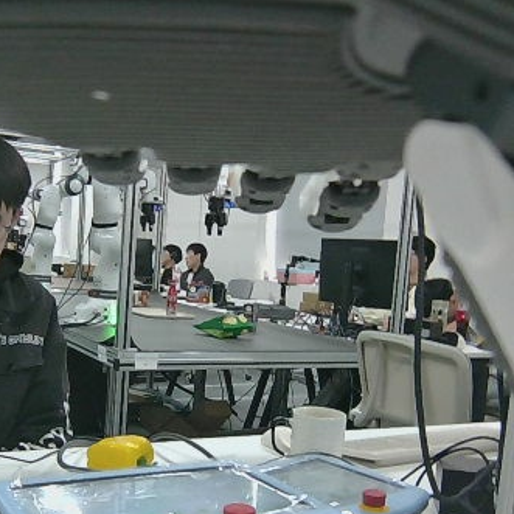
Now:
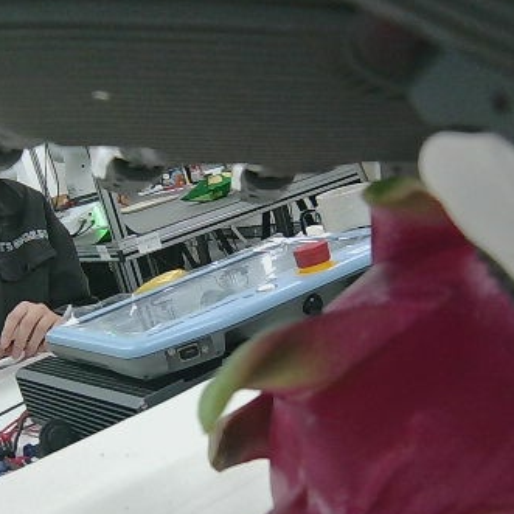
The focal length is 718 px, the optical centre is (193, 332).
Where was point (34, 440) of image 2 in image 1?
out of view
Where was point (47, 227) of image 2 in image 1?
[45, 335]
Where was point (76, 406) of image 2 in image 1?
out of view
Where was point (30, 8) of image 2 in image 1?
on the gripper
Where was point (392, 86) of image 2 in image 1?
on the gripper
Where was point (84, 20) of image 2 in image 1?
on the gripper
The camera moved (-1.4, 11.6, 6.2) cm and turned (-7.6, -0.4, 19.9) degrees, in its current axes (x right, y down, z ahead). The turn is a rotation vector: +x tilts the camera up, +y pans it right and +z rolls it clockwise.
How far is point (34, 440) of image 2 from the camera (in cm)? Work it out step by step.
Match in image 1: out of view, so can't triangulate
Depth ≈ 67.7 cm
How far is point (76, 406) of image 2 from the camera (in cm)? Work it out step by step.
Match in image 1: out of view, so can't triangulate
Depth ≈ 59.7 cm
